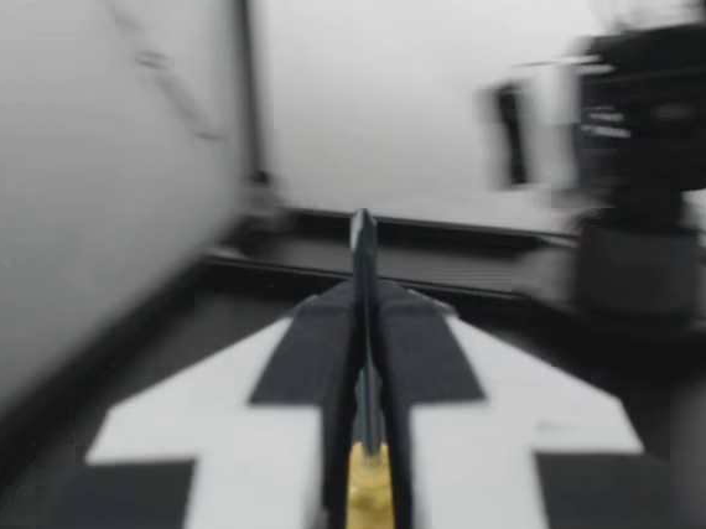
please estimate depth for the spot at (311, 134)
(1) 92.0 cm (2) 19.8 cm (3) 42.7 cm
(1)
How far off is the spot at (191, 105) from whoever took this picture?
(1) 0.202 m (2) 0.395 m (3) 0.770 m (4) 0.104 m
(3)
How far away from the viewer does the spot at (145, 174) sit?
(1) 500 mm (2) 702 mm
(2)
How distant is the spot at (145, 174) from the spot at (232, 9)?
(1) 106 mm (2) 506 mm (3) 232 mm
(3)
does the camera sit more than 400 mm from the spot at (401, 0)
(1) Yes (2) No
(1)
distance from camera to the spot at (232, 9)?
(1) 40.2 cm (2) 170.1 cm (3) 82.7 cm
(3)
